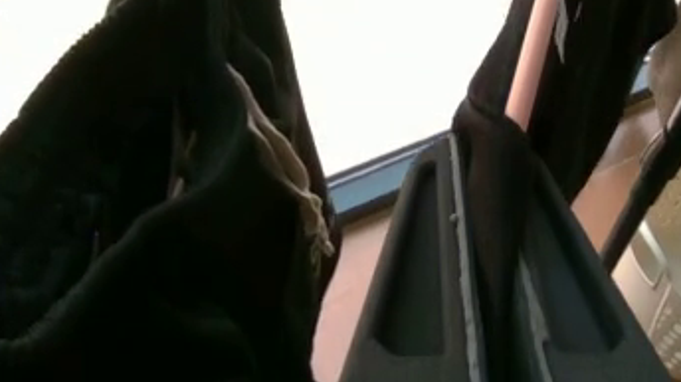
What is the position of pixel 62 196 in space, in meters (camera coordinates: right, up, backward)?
(-0.108, -0.002, -0.268)

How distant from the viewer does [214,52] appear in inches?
11.91

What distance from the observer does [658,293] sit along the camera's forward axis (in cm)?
96.8

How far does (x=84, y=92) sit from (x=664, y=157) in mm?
417

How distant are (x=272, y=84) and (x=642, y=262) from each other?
2.679ft

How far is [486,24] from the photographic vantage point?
1348 mm

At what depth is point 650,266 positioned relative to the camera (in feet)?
3.108

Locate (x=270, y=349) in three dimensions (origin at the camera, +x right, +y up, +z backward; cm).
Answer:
(-3.6, -8.4, -34.9)

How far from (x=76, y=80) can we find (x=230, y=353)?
0.132 m

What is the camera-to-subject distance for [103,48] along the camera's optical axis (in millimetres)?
285

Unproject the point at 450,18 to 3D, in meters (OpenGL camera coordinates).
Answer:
(0.228, 0.355, -1.304)

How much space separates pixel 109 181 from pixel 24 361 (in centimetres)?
12.6

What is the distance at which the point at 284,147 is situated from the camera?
361 mm

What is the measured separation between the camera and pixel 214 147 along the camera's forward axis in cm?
28.3

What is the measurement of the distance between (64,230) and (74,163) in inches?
1.16

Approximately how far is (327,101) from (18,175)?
1.115 metres

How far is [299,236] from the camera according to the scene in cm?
40.7

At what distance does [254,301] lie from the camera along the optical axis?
0.337 m
